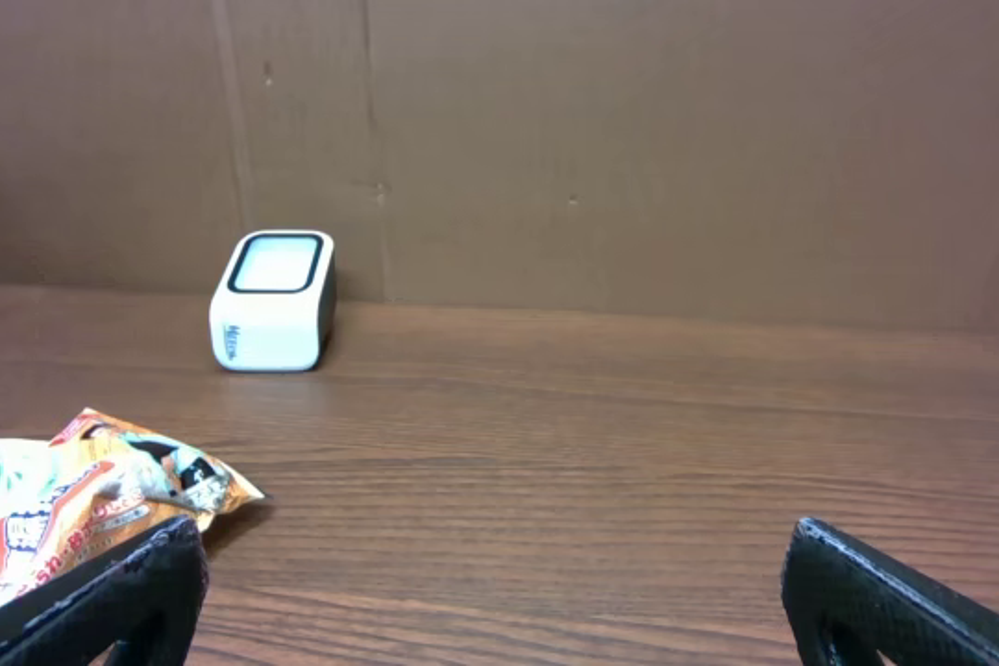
- Please say whether the snack packet @ x=24, y=505 lies to the right of the robot's hand. Reply YES or NO.
- NO
- How much farther forward along the gripper's axis is the snack packet @ x=24, y=505 than the fingertips?
- 160 mm
